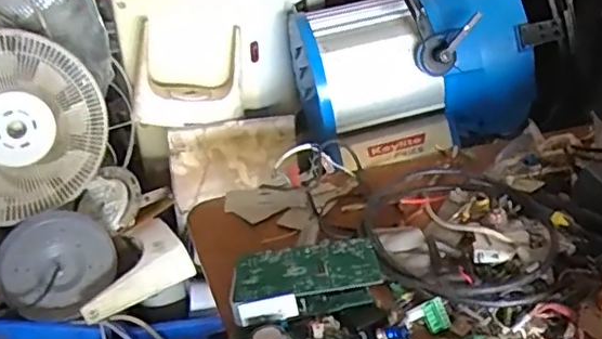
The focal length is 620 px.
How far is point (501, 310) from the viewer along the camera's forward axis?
644 mm

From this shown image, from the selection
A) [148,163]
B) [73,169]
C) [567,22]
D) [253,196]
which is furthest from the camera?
[148,163]

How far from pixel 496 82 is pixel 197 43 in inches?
23.25

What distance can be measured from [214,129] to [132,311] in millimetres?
370

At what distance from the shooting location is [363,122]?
1208mm

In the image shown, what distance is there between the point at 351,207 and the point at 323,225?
0.06 metres

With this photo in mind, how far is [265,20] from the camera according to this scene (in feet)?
4.03

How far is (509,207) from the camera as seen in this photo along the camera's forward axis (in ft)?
2.58

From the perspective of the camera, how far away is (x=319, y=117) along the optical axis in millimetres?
1144

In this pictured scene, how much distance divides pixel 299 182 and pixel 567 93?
2.238 feet

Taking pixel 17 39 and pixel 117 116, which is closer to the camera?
pixel 17 39

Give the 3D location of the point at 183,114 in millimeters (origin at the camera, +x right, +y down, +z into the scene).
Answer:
(-232, -110, 1259)

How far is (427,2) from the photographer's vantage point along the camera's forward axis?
3.821 feet

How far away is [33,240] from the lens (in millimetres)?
1173

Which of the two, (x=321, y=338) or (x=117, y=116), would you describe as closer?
(x=321, y=338)

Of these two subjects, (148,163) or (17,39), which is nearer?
(17,39)

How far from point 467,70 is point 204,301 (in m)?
0.69

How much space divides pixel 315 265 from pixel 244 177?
0.64m

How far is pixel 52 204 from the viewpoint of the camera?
1.24 metres

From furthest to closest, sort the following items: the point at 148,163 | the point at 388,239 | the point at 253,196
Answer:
1. the point at 148,163
2. the point at 253,196
3. the point at 388,239

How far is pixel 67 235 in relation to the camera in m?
1.20

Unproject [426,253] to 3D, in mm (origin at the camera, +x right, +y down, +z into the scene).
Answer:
(143, 96, 706)

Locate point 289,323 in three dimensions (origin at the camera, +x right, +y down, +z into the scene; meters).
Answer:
(-0.011, 0.152, 0.627)
